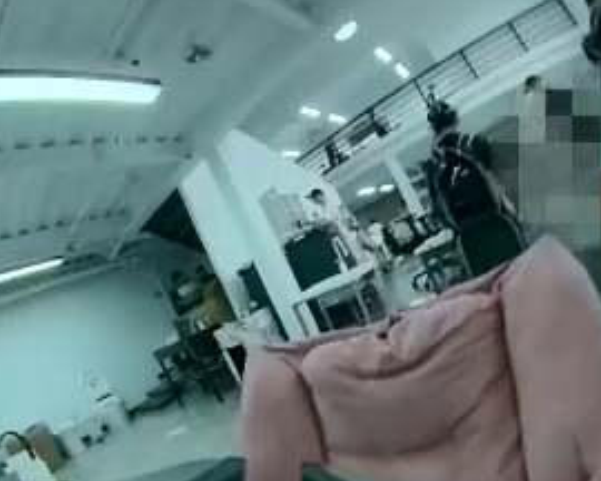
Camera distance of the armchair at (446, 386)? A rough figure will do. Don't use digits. Forty-six centimetres.
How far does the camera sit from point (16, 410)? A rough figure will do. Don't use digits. Three hundred fifteen centimetres.
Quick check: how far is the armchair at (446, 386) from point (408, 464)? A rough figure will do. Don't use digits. Fifteen centimetres.
